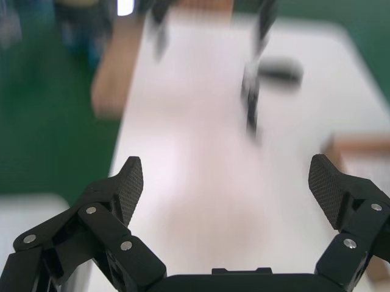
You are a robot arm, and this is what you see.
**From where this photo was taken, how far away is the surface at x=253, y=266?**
39.6 cm

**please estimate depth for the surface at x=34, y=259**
8.1 cm

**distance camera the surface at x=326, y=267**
7.0 cm

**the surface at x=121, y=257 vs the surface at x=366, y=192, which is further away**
the surface at x=366, y=192

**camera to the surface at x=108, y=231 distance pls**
8.9 cm

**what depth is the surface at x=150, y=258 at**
7.7 cm

